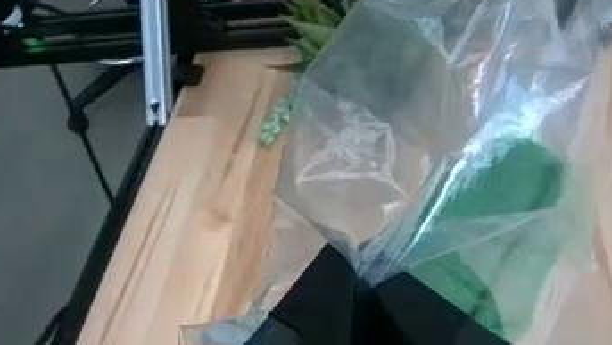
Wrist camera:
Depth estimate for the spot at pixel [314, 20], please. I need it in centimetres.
43.9 centimetres or so.
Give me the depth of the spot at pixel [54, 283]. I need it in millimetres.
Estimated at 1410 millimetres.
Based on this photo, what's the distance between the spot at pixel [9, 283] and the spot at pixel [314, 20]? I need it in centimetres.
Just about 130.7 centimetres.
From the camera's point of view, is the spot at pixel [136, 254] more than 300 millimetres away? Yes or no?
yes
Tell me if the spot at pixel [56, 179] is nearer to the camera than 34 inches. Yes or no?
no
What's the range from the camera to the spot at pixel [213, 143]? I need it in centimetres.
I'd estimate 51.9 centimetres.
